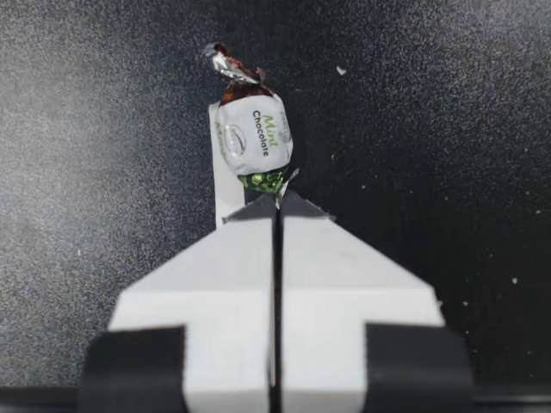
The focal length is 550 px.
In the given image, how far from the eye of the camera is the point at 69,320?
6.88 inches

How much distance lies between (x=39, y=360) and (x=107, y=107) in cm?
8.4

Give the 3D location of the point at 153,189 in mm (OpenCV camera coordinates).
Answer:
(-38, -8, 175)

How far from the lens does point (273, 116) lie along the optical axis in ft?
0.482

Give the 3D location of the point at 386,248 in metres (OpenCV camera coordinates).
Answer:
(0.036, 0.011, 0.172)

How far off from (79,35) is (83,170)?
44 mm

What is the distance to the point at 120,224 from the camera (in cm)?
17.5

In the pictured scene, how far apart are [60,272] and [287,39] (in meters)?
0.104

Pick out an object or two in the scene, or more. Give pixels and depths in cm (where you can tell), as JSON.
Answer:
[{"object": "candy", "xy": [252, 138]}, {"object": "thin white strip", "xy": [225, 185], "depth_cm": 17.4}]

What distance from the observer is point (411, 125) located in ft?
0.565

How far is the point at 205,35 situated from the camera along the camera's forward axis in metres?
0.175

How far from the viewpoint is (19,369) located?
0.573 feet

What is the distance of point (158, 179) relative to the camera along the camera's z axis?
175mm

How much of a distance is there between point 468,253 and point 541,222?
25mm

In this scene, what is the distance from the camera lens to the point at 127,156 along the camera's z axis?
0.175 metres
